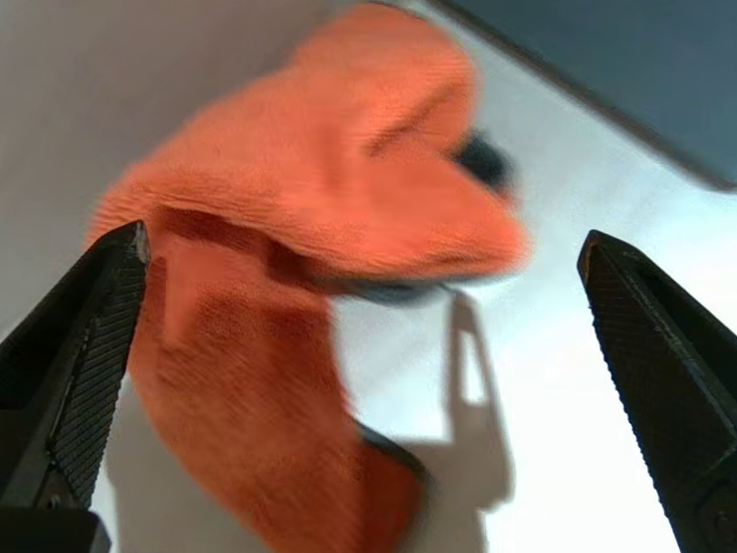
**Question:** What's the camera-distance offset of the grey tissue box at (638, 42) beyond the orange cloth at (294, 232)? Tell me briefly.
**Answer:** About 77 mm further away.

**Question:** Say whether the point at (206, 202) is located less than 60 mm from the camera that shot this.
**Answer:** no

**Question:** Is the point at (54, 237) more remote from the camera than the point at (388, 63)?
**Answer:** yes

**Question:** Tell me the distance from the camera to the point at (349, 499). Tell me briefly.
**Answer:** About 183 mm from the camera.

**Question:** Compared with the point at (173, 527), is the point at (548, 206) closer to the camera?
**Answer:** no

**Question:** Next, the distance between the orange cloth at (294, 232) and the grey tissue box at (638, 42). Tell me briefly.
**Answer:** About 153 mm apart.

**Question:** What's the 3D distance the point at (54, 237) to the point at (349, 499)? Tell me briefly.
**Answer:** About 146 mm, straight-line.

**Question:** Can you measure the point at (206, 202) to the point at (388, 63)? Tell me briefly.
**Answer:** About 68 mm apart.

